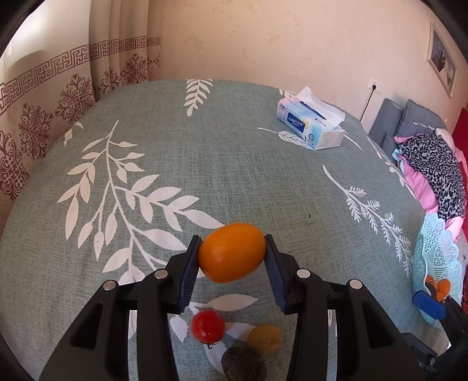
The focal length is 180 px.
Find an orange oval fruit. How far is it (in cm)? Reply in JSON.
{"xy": [230, 251], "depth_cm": 9.7}
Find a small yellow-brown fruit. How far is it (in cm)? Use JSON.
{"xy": [264, 339], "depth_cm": 9.7}
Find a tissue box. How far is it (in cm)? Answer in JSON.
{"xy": [309, 125], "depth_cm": 28.2}
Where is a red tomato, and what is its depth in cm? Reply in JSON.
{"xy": [208, 325], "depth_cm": 9.9}
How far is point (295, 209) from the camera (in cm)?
20.5
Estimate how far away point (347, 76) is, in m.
0.860
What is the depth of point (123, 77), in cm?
49.2
